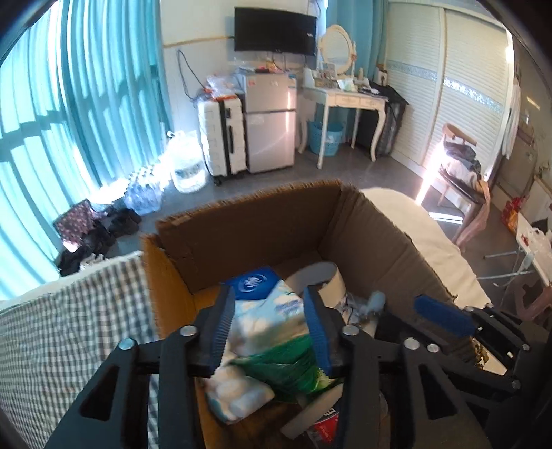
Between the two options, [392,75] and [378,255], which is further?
[392,75]

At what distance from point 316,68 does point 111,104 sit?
177.5 centimetres

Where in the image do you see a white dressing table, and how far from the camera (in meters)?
(348, 100), 1.376 meters

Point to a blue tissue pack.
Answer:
[258, 283]

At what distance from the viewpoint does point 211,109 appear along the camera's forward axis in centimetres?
116.1

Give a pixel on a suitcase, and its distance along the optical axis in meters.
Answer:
(223,134), 1.314 meters

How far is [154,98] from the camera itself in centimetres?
127.2

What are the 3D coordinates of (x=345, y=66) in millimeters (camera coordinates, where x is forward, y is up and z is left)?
(1422, 1616, -730)

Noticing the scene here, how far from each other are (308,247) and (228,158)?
133.9cm

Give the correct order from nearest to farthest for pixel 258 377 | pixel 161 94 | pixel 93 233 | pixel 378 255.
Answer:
pixel 258 377 → pixel 378 255 → pixel 93 233 → pixel 161 94

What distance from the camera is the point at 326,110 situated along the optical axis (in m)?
1.391

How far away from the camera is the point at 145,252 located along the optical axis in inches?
6.14

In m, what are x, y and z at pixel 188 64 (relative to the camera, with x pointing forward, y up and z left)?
(1.141, 1.330, 0.610)

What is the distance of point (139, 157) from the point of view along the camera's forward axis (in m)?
1.557

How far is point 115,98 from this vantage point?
1.098 m

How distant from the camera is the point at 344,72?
146.5 centimetres

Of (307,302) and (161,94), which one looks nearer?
(307,302)

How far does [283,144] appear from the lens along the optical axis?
1.579 m

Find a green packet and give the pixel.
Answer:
[286,365]

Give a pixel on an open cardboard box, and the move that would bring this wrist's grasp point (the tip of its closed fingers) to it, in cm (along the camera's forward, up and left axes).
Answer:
[262, 224], offset (9.9, 4.8, 0.6)

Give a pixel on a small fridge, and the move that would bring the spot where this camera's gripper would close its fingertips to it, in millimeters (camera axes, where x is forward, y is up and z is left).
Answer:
(270, 121), offset (1261, 884, -20)

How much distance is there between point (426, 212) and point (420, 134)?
1.916 metres

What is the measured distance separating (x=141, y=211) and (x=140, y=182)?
0.209 meters
